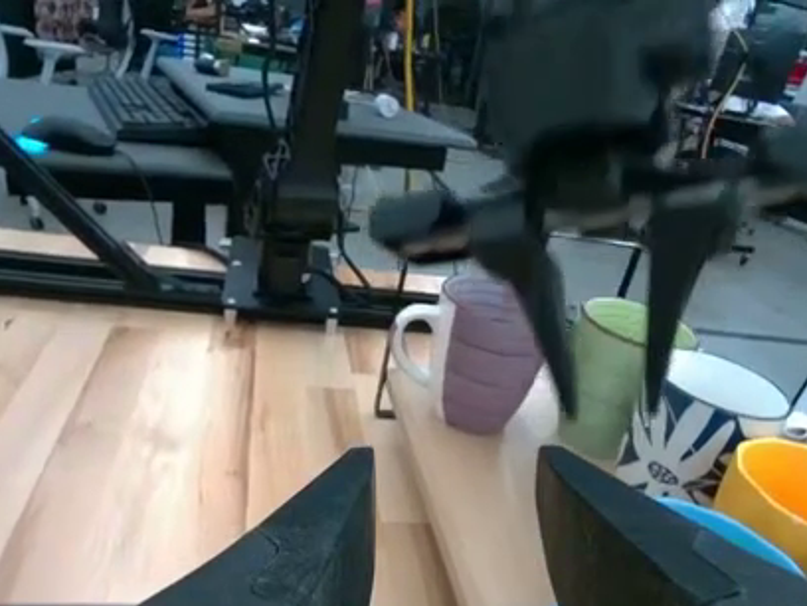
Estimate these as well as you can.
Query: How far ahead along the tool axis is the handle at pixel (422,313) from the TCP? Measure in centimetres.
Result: 35.5 centimetres ahead.
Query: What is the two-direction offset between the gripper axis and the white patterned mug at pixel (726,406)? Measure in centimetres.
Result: In the gripper's own frame, pointing the fingers straight at the white patterned mug at pixel (726,406) calls for a shift of 17.8 centimetres to the right and 10.1 centimetres down.
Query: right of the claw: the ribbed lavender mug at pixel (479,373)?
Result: Yes
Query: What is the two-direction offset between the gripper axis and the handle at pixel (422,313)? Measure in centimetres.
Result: To line the gripper up with the handle at pixel (422,313) in its own frame, it should move 0.3 centimetres to the right and 7.7 centimetres down.
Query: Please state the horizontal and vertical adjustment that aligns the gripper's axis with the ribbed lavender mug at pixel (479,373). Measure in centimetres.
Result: You'd move 4.3 centimetres to the right and 11.3 centimetres down.
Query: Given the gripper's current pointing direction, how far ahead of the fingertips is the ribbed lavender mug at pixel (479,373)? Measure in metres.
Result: Approximately 0.330 metres.
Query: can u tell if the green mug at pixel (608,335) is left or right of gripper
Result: That's right.
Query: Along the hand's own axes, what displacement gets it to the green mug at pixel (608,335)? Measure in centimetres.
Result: In the end effector's own frame, reaching the green mug at pixel (608,335) takes a move of 13.2 centimetres to the right, 8.5 centimetres down and 33.1 centimetres forward.
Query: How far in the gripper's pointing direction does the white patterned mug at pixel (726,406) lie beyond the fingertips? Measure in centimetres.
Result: Approx. 24.6 centimetres.
